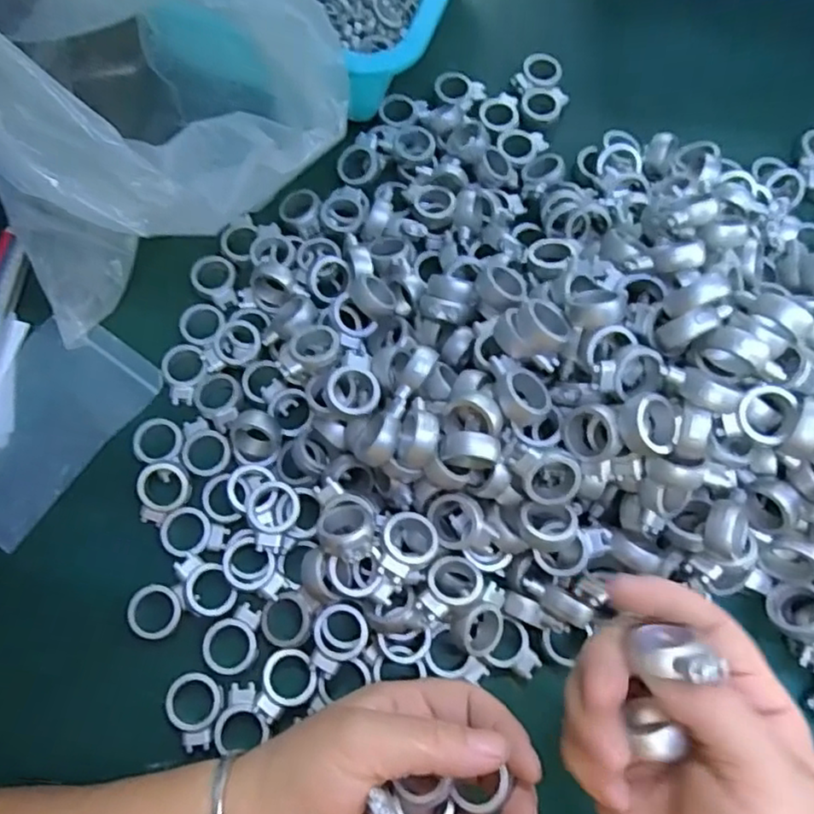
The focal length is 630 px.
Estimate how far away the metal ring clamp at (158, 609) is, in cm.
31.1
